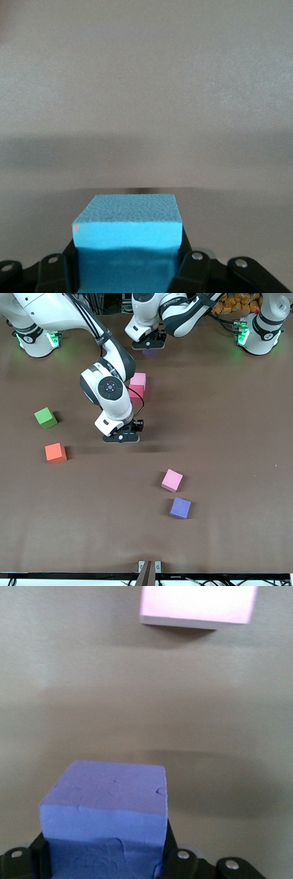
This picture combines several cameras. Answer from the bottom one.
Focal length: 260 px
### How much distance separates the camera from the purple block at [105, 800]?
The depth is 0.121 meters.

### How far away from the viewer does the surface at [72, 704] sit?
The depth is 0.228 meters.

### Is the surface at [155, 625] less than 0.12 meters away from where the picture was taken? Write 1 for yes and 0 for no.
0

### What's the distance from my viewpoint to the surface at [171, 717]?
It's roughly 0.236 meters from the lens.

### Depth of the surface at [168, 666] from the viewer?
0.220 meters or so.

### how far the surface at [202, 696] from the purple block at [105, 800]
approx 0.143 meters

